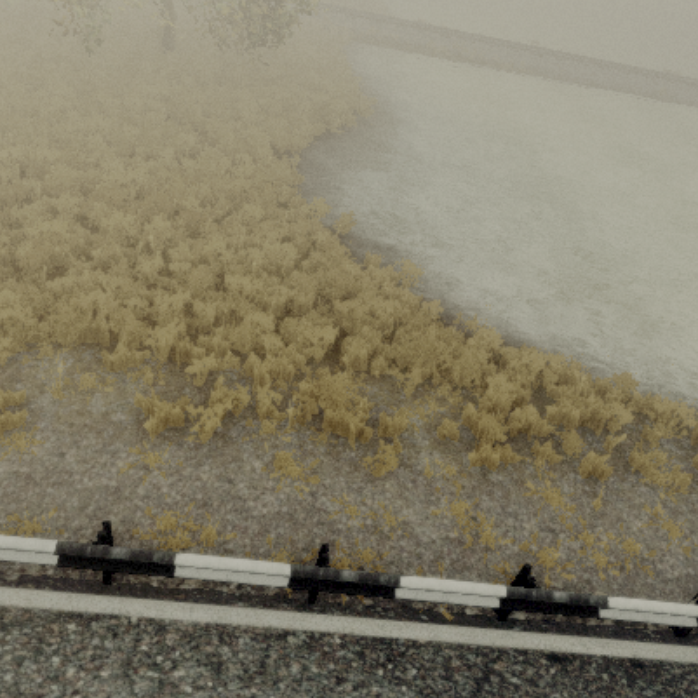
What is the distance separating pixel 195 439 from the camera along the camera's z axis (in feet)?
23.7

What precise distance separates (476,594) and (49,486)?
183 inches

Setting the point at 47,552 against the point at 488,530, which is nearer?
the point at 47,552

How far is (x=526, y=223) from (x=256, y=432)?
35.2 feet

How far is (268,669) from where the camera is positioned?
5349mm

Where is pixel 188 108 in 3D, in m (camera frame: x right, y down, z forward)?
(-4.54, -6.84, 14.95)

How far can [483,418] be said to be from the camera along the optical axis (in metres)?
7.91

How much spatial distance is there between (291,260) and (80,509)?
5904 millimetres

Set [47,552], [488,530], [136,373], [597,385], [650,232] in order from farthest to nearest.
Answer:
[650,232], [597,385], [136,373], [488,530], [47,552]

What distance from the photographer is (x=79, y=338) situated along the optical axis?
8122 millimetres

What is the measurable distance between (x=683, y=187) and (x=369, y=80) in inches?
516

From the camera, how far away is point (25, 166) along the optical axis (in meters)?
11.6

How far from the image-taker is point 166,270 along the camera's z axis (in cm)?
1007

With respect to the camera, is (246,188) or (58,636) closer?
(58,636)

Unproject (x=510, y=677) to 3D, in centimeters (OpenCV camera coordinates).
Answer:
(152, 306, 572)

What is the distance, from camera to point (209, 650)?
211 inches

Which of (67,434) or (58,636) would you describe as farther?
(67,434)

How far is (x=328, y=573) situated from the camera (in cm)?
524

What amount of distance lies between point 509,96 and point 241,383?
966 inches

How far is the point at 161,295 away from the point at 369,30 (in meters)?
26.0

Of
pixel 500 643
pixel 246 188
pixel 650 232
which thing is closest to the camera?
pixel 500 643

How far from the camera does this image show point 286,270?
10579 millimetres
